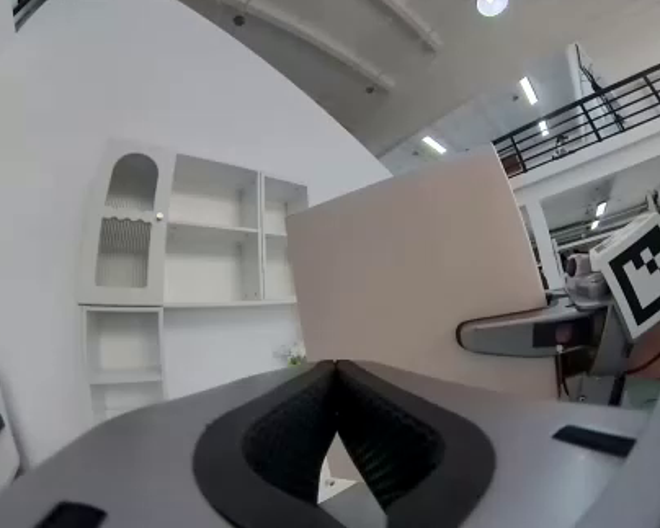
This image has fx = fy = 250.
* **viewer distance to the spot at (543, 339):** 14.1 centimetres
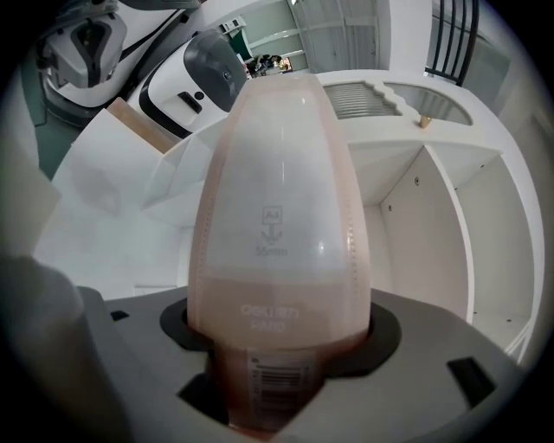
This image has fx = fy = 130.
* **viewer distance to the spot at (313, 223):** 7.9 centimetres
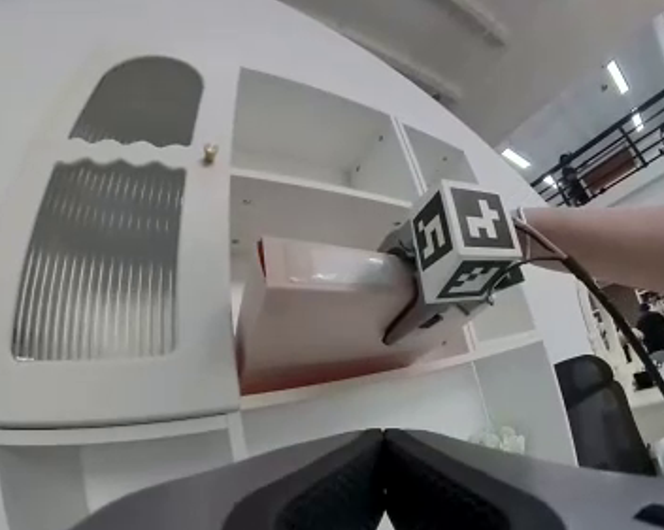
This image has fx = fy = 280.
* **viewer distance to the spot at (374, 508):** 8.9 centimetres
